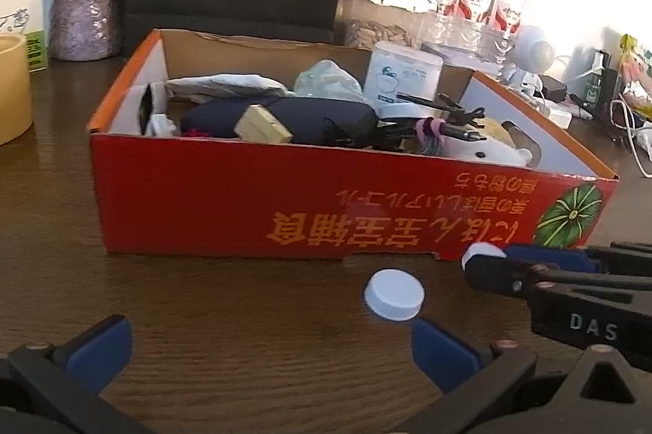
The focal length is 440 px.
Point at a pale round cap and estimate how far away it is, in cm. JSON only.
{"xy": [394, 294], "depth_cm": 21.4}
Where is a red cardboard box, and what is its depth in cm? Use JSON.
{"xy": [195, 196], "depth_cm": 20.8}
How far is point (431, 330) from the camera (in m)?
0.120
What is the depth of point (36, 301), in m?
0.191
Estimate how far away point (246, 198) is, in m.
0.212
